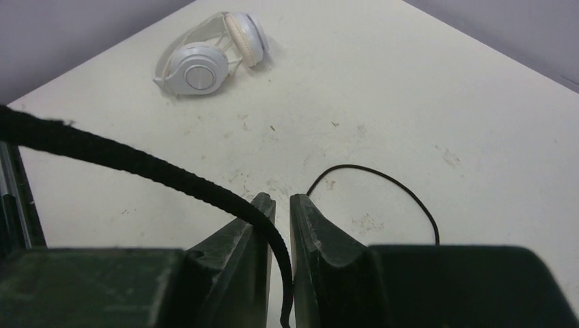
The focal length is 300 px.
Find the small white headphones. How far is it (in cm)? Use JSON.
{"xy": [192, 71], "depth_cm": 44.7}
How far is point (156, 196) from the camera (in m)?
0.415
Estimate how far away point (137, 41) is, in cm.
59.6
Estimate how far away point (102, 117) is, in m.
0.506
